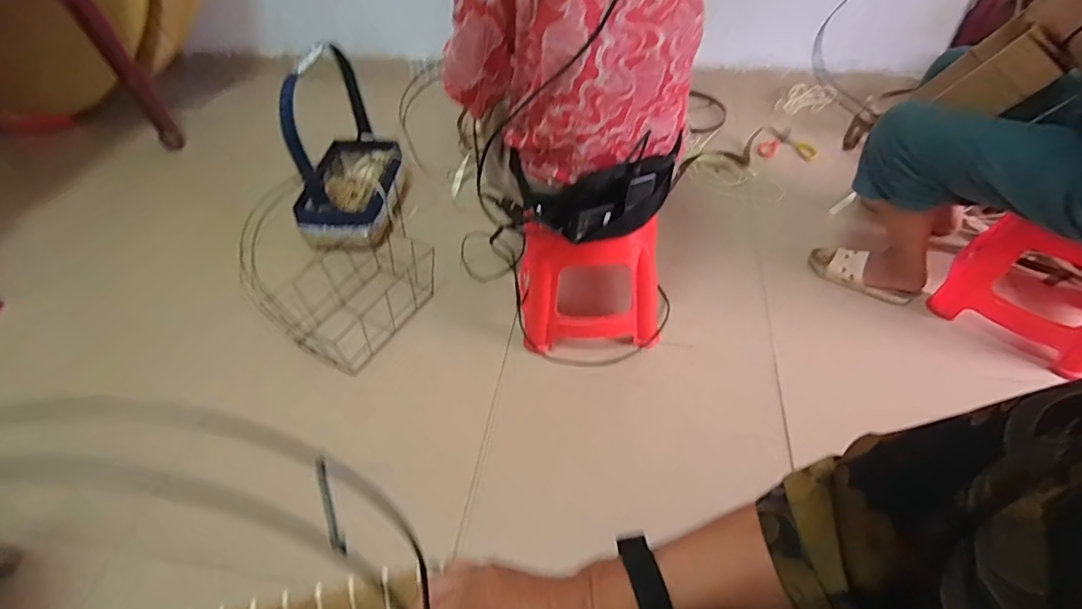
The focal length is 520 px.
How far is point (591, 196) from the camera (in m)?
0.888
